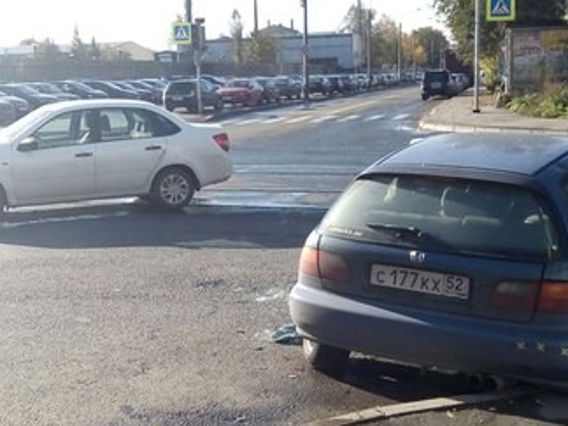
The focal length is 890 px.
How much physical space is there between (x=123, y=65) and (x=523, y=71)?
123ft

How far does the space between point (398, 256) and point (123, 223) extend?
6951 millimetres

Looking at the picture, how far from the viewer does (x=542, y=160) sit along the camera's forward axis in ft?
17.3

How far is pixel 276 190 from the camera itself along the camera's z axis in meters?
14.1

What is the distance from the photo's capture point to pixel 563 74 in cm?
3341

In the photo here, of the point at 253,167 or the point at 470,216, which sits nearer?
the point at 470,216

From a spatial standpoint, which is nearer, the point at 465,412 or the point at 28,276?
the point at 465,412

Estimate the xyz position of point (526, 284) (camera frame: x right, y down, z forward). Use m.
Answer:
(1.27, 0.37, 4.69)

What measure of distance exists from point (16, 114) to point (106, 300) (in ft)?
101

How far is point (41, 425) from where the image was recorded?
5.04m

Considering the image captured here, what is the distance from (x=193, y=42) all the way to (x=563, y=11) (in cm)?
1956

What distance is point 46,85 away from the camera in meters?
44.2

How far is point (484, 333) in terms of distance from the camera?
187 inches

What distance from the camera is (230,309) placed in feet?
23.9

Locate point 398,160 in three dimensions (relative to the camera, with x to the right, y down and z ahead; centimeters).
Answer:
(71, -33, 551)

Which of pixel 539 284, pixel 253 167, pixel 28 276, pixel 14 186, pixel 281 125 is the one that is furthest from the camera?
pixel 281 125

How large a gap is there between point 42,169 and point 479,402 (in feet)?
25.4

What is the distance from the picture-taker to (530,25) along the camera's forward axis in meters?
34.0

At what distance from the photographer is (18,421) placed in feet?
16.7

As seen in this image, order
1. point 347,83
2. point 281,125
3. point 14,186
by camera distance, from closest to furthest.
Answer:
point 14,186
point 281,125
point 347,83

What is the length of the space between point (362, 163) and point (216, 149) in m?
5.70

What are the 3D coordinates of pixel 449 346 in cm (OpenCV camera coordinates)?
(89, 71, 484)

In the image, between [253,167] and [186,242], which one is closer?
[186,242]
